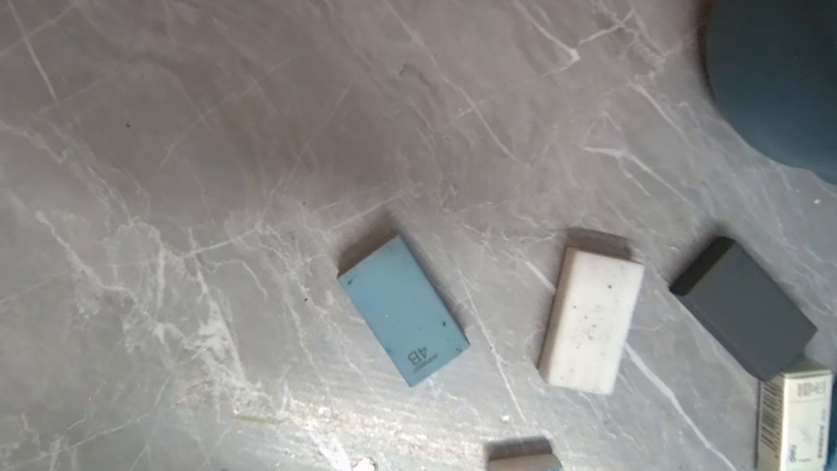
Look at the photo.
The width of the white block eraser @ (602, 281) is 2.6 cm.
Tip to tip, the white block eraser @ (602, 281) measures about 4.4 cm.
